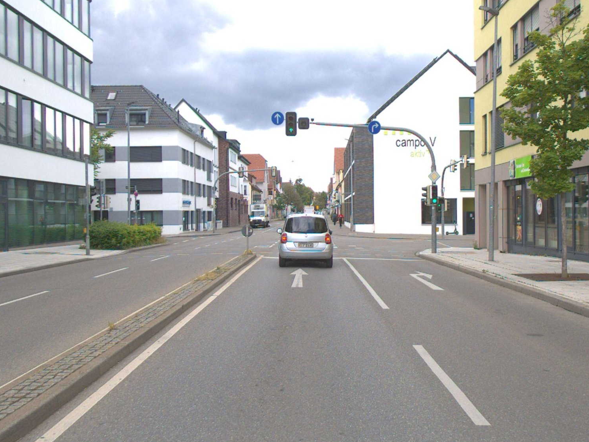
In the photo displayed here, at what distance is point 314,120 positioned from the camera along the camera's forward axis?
95.2 feet

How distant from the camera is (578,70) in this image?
13.9 m

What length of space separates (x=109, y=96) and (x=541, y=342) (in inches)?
2334

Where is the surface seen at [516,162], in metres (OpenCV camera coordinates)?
(9.37, -2.33, 26.43)

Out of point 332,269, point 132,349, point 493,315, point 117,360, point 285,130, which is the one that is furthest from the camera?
point 285,130

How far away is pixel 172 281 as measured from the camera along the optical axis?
598 inches

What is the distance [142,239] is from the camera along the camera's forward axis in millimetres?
37531

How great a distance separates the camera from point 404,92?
58.0m

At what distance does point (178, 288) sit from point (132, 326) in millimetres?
5417

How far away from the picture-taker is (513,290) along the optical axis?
13360 millimetres

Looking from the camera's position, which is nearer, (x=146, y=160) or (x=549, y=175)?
(x=549, y=175)

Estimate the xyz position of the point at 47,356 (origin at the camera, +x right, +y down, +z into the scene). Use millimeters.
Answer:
(-2675, 1397, 7095)

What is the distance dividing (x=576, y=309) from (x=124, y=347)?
745cm

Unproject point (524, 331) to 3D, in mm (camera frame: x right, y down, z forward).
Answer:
(3141, 1448, 8608)

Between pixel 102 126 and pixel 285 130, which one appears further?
pixel 102 126

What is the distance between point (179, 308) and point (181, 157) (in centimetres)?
5067

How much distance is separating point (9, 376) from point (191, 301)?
458 centimetres

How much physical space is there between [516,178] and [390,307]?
60.7 feet

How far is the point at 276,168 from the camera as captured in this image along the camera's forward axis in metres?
61.3

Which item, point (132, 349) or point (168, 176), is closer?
point (132, 349)

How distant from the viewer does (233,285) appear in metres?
13.8

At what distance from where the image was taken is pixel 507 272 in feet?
53.4

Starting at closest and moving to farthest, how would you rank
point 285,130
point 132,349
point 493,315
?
point 132,349, point 493,315, point 285,130
